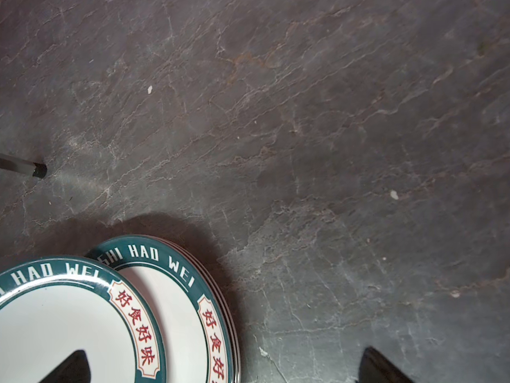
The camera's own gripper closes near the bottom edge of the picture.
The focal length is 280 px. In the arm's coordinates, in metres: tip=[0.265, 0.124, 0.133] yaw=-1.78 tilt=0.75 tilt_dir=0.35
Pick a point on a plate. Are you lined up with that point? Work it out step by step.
Plate: at (59, 305)
Spot straight below the gripper: (290, 306)
Error right in the image ~ -0.185 m
Error up in the image ~ -0.002 m
Image right, in the arm's axes = (cos(yaw), sin(yaw)) = (cos(-1.78), sin(-1.78)) = (-0.208, -0.978)
Image up, in the arm's axes = (-sin(yaw), cos(yaw)) = (0.978, -0.208)
Move = error right * image right + error up * image up = -0.185 * (-0.208, -0.978) + (-0.002) * (0.978, -0.208) = (0.037, 0.181) m
New position = tip + move = (0.265, 0.124) + (0.037, 0.181) = (0.302, 0.305) m
Distance to move = sqrt(0.037**2 + 0.181**2) = 0.185 m
Lined up (within 0.02 m)? 0.185 >= 0.02, so no
